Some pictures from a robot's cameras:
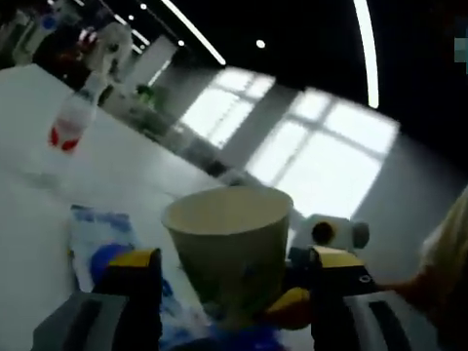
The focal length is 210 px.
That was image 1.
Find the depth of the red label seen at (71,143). 0.21 meters.
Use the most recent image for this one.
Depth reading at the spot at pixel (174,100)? 4.93 meters.
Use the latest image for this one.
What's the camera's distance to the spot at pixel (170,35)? 4.37 meters.
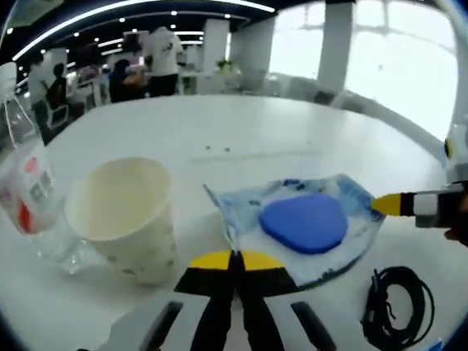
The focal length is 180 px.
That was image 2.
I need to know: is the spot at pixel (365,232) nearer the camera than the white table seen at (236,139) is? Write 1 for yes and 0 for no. 1
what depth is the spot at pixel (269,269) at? 0.08 meters.
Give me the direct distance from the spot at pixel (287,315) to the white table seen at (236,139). 0.31 meters.
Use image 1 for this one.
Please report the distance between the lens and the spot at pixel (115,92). 2.41 meters.
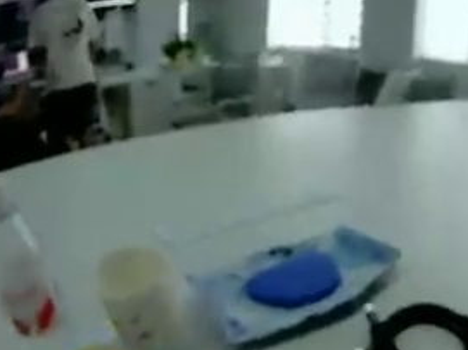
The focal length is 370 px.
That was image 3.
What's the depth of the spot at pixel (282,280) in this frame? 0.36 meters.
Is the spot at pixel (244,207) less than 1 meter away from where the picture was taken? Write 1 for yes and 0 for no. 1
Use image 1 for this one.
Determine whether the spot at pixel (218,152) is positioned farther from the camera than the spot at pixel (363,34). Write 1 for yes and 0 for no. 1
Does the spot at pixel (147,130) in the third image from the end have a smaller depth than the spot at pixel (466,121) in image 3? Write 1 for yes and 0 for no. 0
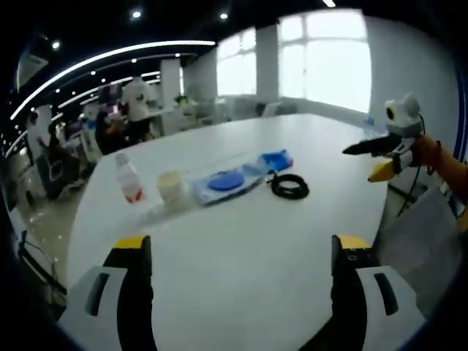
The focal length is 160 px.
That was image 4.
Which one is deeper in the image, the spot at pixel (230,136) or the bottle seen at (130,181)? The spot at pixel (230,136).
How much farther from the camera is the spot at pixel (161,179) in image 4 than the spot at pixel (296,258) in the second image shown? 0.22 meters.
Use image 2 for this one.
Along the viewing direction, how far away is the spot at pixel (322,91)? 1.97 meters.
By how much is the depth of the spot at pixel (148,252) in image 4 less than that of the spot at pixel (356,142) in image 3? 0.77 meters.
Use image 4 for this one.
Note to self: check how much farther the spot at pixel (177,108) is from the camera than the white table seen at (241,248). 2.47 meters.
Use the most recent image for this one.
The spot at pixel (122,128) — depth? 1.84 meters.
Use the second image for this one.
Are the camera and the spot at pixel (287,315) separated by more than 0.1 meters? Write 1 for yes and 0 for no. 0
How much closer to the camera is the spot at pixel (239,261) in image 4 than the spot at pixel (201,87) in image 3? 2.96 meters.
